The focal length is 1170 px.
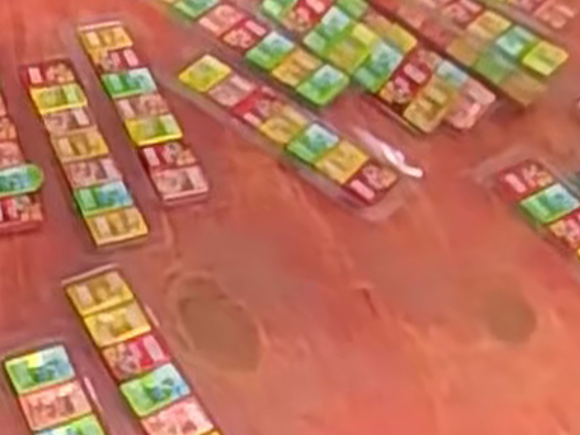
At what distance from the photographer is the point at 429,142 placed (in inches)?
23.52

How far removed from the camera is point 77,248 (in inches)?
19.99

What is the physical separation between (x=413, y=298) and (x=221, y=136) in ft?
0.388

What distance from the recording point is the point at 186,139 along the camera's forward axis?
0.562 metres

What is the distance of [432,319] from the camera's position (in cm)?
53.4

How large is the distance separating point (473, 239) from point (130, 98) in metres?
0.175

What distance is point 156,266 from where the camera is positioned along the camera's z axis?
0.515m

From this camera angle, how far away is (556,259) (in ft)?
1.858

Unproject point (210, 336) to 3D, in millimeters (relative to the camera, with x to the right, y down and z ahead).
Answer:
(-34, 50, 499)

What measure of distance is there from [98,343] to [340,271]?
4.79 inches

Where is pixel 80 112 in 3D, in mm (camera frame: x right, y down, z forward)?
(-102, -51, 560)

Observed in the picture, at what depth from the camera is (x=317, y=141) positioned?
22.82 inches

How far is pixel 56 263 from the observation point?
19.70 inches

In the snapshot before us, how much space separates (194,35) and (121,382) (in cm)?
21.6

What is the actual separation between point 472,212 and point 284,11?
14.8cm

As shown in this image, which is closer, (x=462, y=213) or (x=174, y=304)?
(x=174, y=304)

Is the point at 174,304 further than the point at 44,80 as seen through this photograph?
No

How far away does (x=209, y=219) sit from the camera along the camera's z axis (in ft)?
1.768

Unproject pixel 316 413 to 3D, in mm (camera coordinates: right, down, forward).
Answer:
(9, 79, 489)

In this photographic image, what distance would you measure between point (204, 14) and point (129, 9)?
0.042 metres
